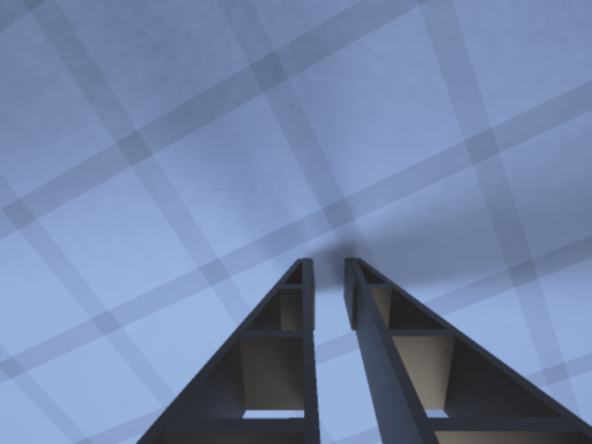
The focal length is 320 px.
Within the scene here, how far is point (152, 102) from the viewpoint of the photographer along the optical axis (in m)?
0.107

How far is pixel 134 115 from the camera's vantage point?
108mm

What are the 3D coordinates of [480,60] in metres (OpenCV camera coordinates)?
(0.058, -0.051, 0.101)

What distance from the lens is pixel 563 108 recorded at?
104mm

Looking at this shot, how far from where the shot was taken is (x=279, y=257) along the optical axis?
12.3 cm

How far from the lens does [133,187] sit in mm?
116

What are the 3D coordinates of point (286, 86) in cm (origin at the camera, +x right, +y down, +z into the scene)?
(-0.3, -4.5, 10.4)

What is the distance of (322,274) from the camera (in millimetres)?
125

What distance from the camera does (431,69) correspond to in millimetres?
102

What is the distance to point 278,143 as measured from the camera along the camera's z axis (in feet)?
0.361

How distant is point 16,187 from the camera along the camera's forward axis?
117 millimetres

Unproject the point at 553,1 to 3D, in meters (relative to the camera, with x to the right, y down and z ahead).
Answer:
(0.077, -0.066, 0.095)
